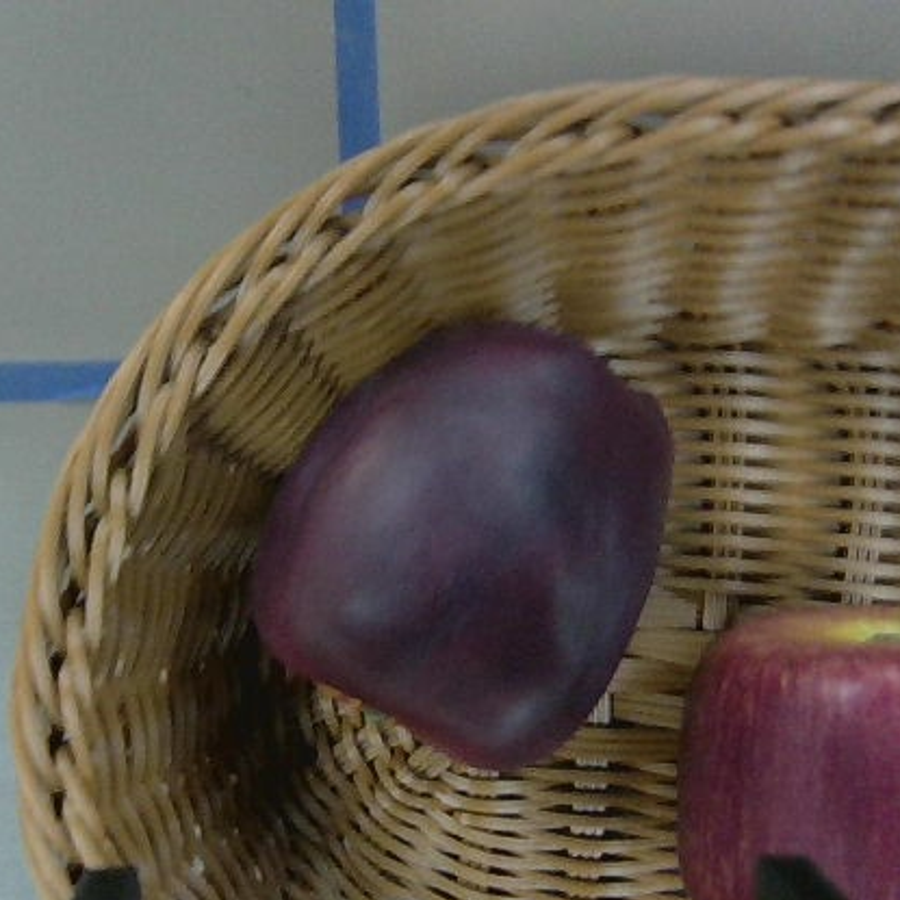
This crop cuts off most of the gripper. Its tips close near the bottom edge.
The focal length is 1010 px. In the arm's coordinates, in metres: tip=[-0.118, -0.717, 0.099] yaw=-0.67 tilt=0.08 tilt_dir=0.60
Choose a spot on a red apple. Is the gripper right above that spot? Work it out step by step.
Red apple: at (875, 742)
Going straight down, the gripper lands at: (407, 740)
Error right in the image ≈ 0.085 m
Error up in the image ≈ 0.012 m
Image right, in the arm's axes = (cos(yaw), sin(yaw)) = (cos(-0.67), sin(-0.67)) = (0.784, -0.621)
Image up, in the arm's axes = (-sin(yaw), cos(yaw)) = (0.621, 0.784)
Move = error right × image right + error up × image up = 0.085 × (0.784, -0.621) + 0.012 × (0.621, 0.784) = (0.074, -0.043) m
Target = tip + move = (-0.118, -0.717) + (0.074, -0.043) = (-0.044, -0.760) m
Distance to move = √(0.074² + (-0.043)²) = 0.086 m
Lined up (within 0.02 m)? 0.086 ≥ 0.02, so no
